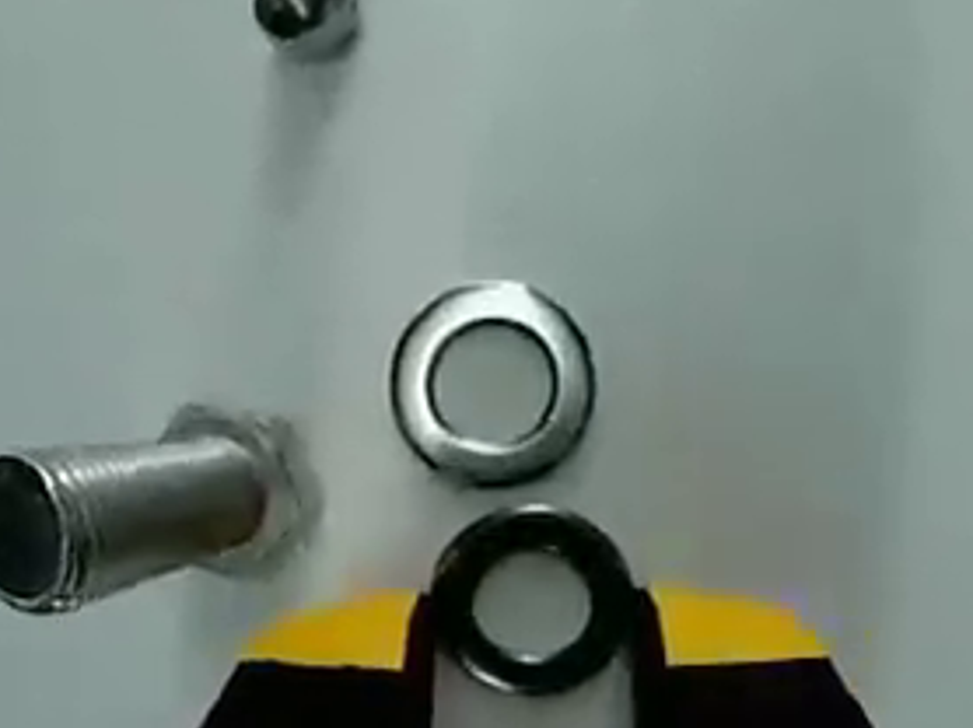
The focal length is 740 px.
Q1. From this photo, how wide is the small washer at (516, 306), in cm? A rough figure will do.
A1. approximately 4 cm

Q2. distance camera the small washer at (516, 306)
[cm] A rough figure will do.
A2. approximately 13 cm

